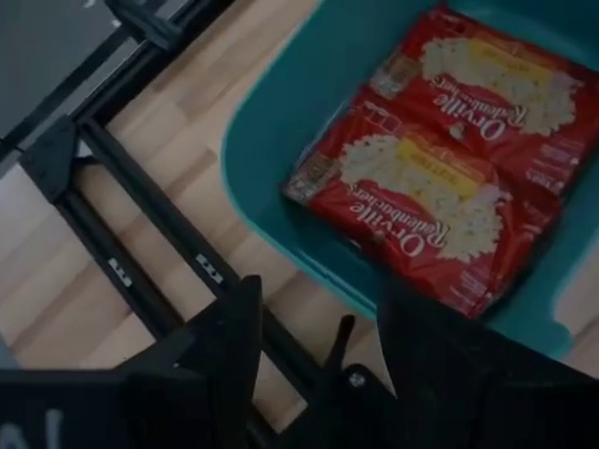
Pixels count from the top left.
Seen from the camera, the spot at pixel 90,56 lies further off than the spot at pixel 509,183 by about 44.9 inches.
Along the camera's viewing axis, the spot at pixel 537,205 is 10.0 inches out.
The photo places the spot at pixel 418,296 at a depth of 3.7 inches.
Straight-line distance, the spot at pixel 509,183 to the spot at pixel 418,296: 8.0 inches.
The spot at pixel 177,109 lies at a distance from the spot at pixel 275,53 of about 3.9 inches.
